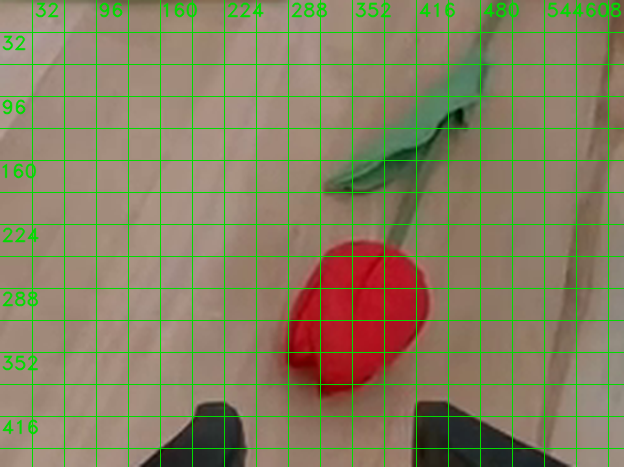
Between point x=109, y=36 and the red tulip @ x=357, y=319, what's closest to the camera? The red tulip @ x=357, y=319 is the nearer one.
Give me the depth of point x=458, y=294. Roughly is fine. Somewhere near 276 mm.
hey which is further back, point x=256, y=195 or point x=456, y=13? Point x=456, y=13, I'd say.
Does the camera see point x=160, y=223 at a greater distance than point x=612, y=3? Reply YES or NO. NO.
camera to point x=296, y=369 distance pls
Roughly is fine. I'd estimate 241 mm.
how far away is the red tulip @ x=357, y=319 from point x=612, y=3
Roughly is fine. That's roughly 232 mm.
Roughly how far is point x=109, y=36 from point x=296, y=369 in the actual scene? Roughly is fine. Approximately 129 mm.
